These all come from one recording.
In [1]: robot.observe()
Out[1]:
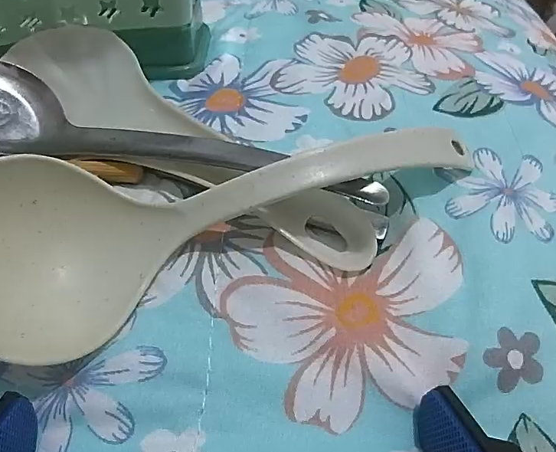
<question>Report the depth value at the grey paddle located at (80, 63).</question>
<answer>6.7 inches</answer>
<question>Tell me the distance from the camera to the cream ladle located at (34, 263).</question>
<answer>4.1 inches</answer>
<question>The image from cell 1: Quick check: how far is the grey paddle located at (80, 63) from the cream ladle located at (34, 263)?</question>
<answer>4.0 inches</answer>
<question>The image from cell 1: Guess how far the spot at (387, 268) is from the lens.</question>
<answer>5.1 inches</answer>
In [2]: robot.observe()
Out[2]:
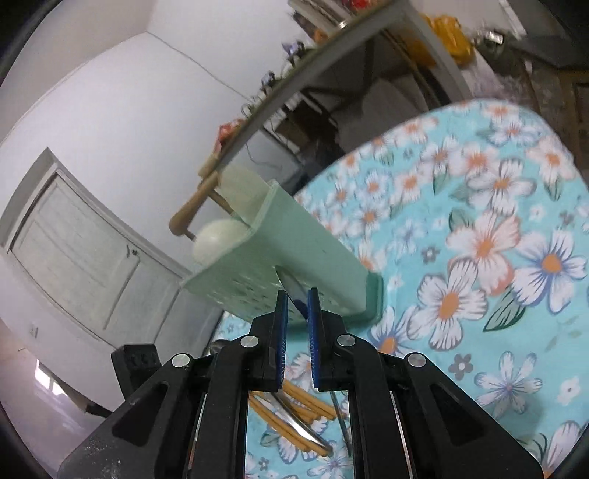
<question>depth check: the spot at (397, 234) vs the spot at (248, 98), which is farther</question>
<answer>the spot at (248, 98)</answer>
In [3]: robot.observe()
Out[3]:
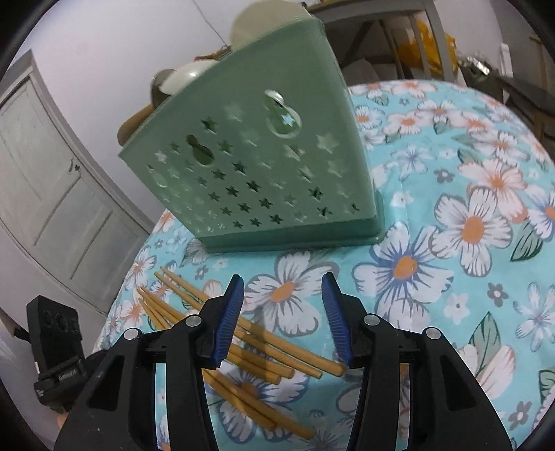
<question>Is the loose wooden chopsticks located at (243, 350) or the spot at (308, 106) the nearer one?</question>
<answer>the spot at (308, 106)</answer>
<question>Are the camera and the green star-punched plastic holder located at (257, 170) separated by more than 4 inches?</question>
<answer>yes</answer>
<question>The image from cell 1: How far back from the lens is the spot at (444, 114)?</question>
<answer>7.0 inches</answer>
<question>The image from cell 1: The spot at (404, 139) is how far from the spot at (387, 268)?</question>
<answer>1.5 inches</answer>
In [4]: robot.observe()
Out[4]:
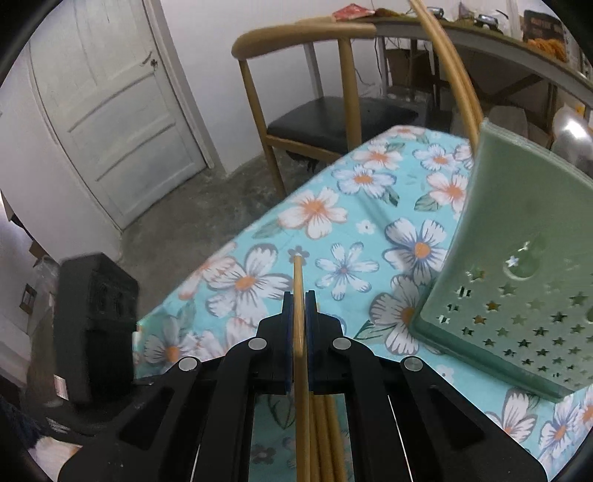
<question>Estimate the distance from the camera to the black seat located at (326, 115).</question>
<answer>24.9 inches</answer>
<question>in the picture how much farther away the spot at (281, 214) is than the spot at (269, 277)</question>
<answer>1.7 inches</answer>
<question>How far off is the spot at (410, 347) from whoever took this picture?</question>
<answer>5.2 inches</answer>
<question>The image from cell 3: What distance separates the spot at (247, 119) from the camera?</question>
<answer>3.9 inches</answer>
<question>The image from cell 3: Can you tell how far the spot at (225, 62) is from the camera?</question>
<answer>2.9 inches</answer>
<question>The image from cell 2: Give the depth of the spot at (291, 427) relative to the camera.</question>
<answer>7.5 inches</answer>
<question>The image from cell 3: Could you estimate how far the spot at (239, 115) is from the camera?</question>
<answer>3.8 inches</answer>
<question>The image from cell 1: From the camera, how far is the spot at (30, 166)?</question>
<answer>4.1 inches</answer>
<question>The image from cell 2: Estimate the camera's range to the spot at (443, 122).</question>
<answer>10.4 inches</answer>
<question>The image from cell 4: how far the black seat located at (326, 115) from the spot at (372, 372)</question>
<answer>28.5 inches</answer>
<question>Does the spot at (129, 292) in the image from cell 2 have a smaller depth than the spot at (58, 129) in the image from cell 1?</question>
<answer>no</answer>
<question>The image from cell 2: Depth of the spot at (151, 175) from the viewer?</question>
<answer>54.9 inches</answer>
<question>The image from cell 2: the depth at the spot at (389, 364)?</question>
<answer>2.7 inches</answer>
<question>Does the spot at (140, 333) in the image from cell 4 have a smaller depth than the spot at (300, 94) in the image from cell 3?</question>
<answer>no</answer>
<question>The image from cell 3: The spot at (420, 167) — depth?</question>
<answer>6.2 inches</answer>
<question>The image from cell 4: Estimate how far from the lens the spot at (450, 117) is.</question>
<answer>27.0 inches</answer>
